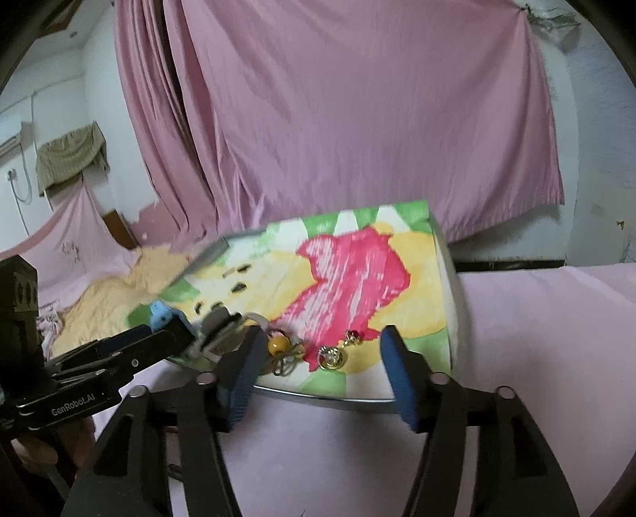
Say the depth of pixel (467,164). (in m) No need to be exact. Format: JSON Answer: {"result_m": 0.71}
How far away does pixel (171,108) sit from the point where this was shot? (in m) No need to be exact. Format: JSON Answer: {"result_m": 0.96}
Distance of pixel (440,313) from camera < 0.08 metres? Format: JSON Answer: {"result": false}
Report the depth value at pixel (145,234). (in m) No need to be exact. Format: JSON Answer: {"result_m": 1.90}
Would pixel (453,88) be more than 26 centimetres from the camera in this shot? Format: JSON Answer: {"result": true}
